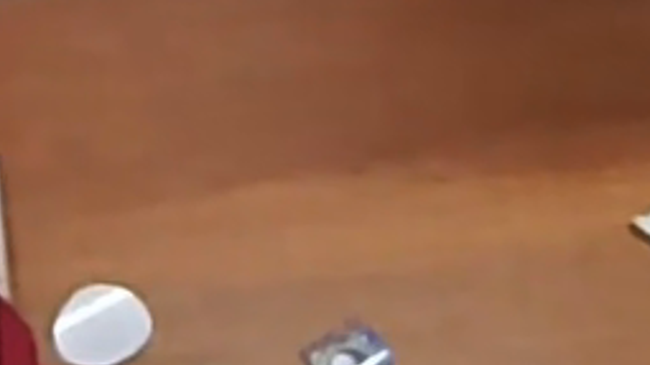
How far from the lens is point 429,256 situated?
972 mm

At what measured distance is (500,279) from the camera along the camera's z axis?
0.96 m

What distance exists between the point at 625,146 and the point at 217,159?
289 millimetres

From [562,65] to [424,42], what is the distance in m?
0.10

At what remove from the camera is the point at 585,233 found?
0.98m

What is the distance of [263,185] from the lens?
1024mm

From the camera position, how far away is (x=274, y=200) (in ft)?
3.33

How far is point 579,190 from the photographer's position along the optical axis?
100.8cm

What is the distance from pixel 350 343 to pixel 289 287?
6.2cm

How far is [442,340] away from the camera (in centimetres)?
93.6

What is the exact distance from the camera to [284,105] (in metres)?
1.07

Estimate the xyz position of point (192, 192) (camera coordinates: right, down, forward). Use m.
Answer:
(-0.095, 0.007, 1.020)

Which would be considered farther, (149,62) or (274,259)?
(149,62)

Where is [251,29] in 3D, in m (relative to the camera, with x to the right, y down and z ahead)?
(-0.058, -0.119, 1.121)

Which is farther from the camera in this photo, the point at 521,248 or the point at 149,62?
the point at 149,62

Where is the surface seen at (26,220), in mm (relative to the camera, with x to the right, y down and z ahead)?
(-212, 27, 1000)

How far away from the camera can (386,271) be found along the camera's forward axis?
3.174 ft

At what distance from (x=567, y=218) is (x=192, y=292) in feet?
0.85

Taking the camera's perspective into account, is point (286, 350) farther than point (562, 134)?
No

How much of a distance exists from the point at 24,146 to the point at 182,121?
0.394ft

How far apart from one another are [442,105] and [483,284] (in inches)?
5.94
